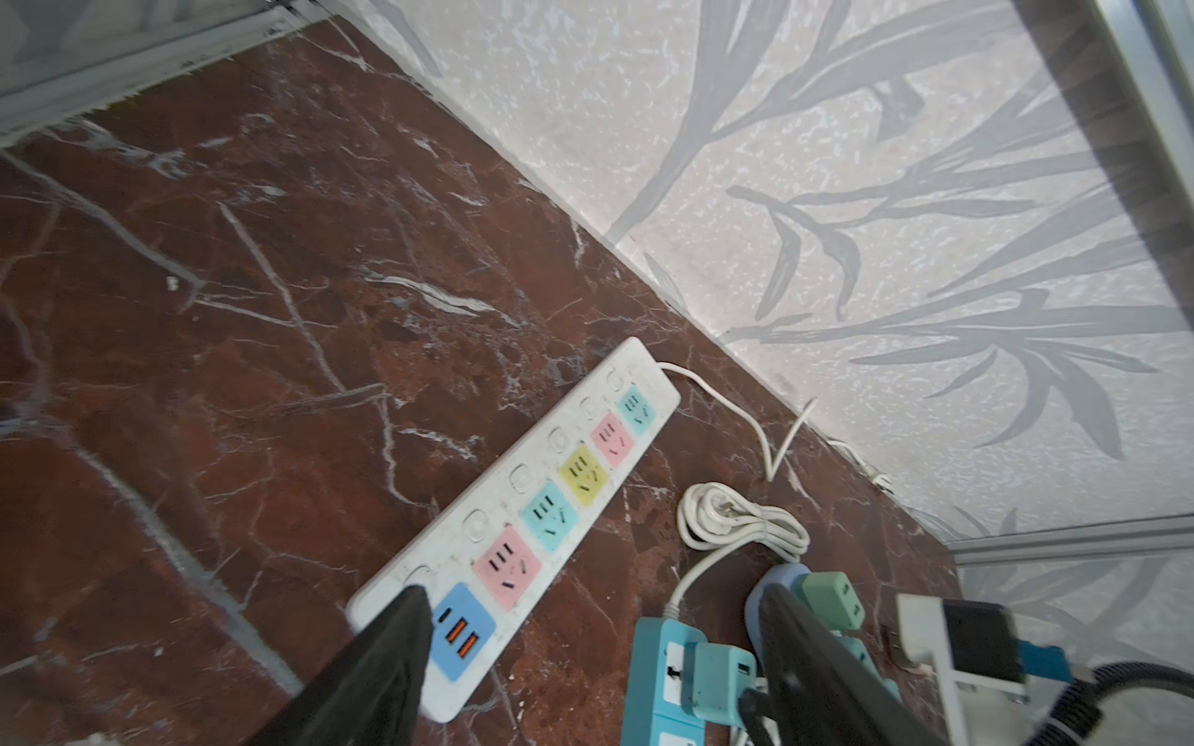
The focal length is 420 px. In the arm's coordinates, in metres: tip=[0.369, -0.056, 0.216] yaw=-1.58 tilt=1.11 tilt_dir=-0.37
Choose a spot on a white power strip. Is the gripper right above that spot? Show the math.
White power strip: pixel (490, 516)
Where the gripper would land: (382, 627)
Offset right in the picture ~ 0.044 m
Offset up in the picture ~ 0.057 m
Picture right, in the arm's axes = (cos(yaw), sin(yaw)) = (cos(-1.58), sin(-1.58)) = (-0.009, -1.000)
Picture up, in the arm's axes = (-sin(yaw), cos(yaw)) = (1.000, -0.009)
Move = offset right * picture right + offset up * picture up = 0.044 * (-0.009, -1.000) + 0.057 * (1.000, -0.009) = (0.057, -0.045) m
Goal = tip + move = (0.369, -0.056) + (0.057, -0.045) = (0.426, -0.101) m
Length of the move = sqrt(0.057**2 + (-0.045)**2) = 0.073 m
Lined up (within 0.02 m)? 0.073 >= 0.02, so no
